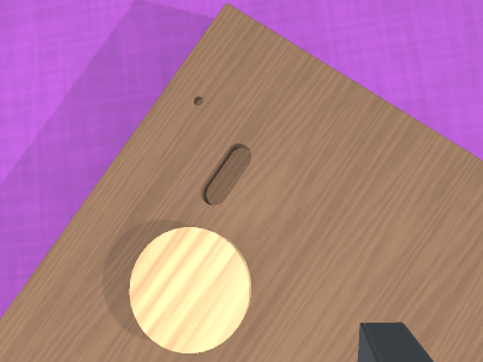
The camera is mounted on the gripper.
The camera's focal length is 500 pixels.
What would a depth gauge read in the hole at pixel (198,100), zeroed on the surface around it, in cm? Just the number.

0.5

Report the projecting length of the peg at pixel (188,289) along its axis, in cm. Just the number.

0.7

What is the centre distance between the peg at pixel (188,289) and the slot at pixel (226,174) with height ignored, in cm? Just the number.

5.1

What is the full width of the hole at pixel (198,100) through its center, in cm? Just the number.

0.4

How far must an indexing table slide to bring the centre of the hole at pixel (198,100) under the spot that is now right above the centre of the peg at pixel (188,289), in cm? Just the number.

8.3

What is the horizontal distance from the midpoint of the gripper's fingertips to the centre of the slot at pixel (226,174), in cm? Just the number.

5.1

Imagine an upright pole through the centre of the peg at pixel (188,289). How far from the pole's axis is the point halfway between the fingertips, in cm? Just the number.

1.3

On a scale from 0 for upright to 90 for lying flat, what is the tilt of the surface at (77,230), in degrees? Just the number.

90

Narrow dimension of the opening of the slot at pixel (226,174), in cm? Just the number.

1.2

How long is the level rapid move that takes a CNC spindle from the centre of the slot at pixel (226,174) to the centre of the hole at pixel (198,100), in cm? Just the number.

3.6

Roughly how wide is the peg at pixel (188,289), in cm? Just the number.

5.1

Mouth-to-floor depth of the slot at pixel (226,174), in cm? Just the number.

1.2

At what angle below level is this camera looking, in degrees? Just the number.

80

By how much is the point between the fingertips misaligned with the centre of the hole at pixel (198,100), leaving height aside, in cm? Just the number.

8.6

